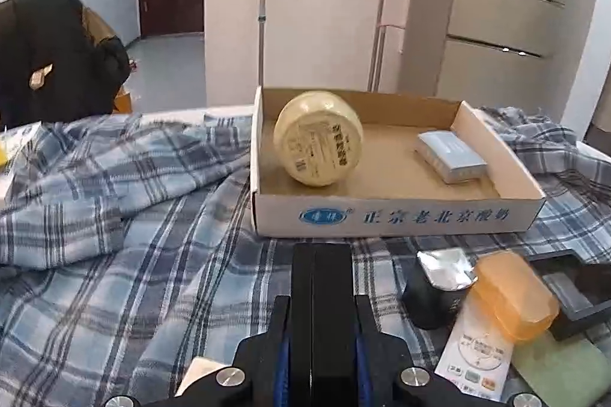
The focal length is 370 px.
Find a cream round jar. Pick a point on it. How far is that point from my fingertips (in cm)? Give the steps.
Where the fingertips would meet: pixel (320, 306), depth ≈ 13.1 cm
Cream round jar: pixel (319, 138), depth ≈ 27.7 cm
Ahead = object depth - fingertip depth = 27.7 - 13.1 = 14.6 cm
Right of the fingertips ≈ -0.1 cm
Down from the fingertips ≈ -8.9 cm
Distance = √(ahead² + right² + down²) = √(14.6² + (-0.1)² + (-8.9)²) = 17.1 cm
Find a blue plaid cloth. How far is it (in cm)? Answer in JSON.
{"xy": [82, 262], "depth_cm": 22.4}
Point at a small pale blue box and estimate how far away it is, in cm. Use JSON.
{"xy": [451, 156], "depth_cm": 34.0}
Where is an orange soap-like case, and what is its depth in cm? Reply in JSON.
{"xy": [517, 295], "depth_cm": 18.9}
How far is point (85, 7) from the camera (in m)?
1.019
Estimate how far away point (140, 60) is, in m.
2.971
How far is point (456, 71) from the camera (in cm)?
126.8
